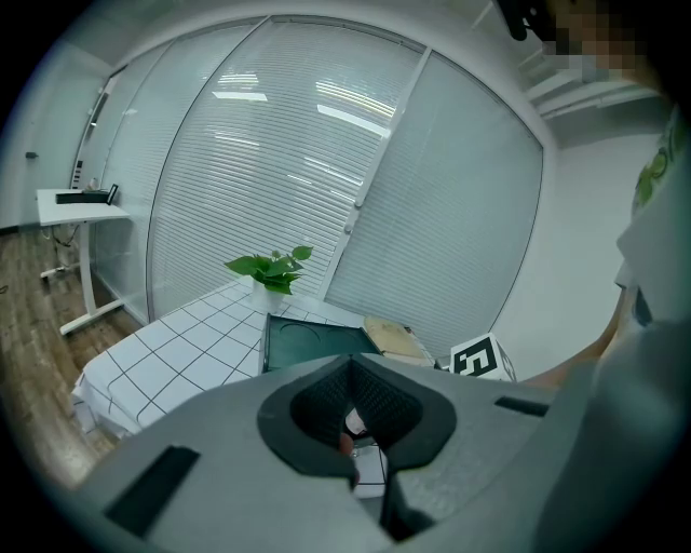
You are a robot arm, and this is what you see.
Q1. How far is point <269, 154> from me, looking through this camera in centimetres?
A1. 57.0

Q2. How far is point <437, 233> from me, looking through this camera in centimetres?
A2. 69.7

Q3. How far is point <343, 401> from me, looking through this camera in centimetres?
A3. 9.0

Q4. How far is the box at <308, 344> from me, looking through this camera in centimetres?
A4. 30.4

